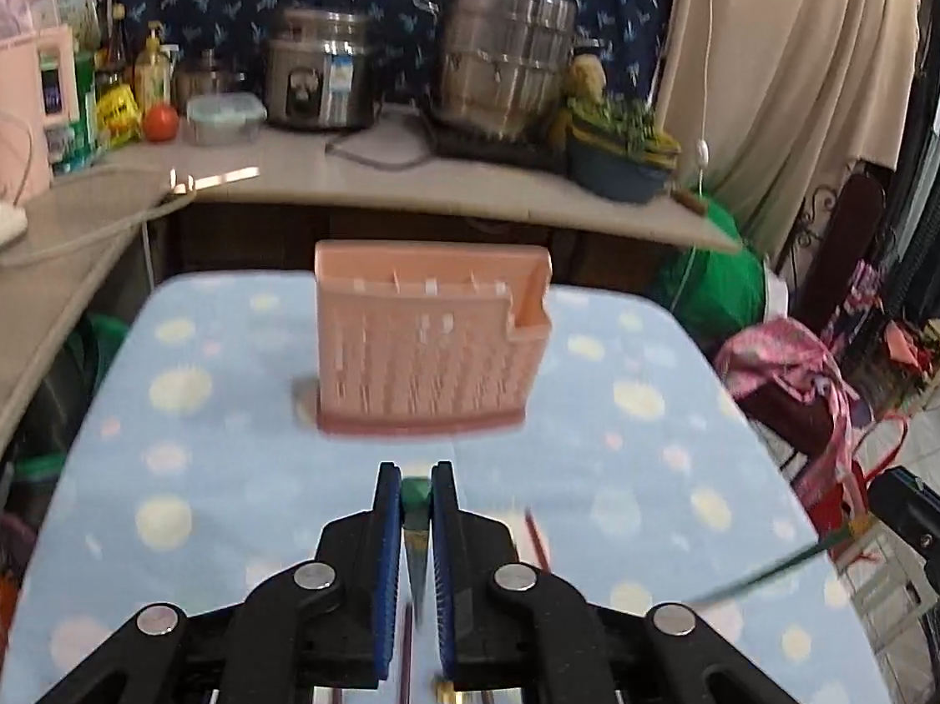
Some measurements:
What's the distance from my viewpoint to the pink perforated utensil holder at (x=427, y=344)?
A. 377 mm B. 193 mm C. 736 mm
A
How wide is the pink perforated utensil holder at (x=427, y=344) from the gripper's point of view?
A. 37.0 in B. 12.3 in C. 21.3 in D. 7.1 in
D
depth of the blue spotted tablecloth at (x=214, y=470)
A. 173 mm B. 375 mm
B
